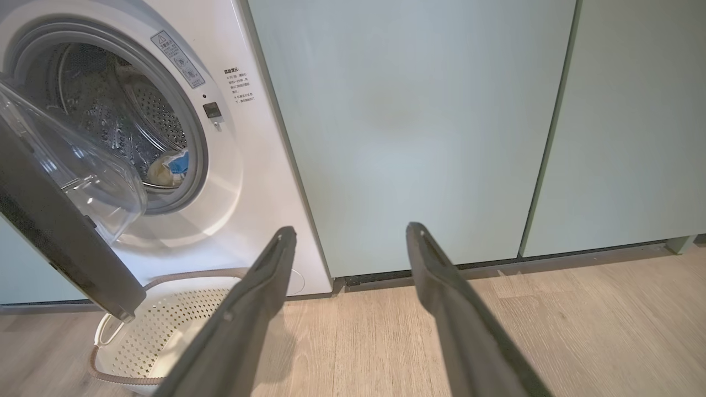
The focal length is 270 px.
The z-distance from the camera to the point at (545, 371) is 45.2 centimeters.
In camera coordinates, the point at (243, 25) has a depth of 33.5 centimeters.
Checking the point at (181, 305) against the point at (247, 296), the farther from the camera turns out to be the point at (181, 305).
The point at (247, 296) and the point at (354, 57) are 35.9 centimeters apart.
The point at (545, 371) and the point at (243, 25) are 71.7 centimeters apart.
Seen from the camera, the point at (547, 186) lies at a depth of 47.2 centimeters.
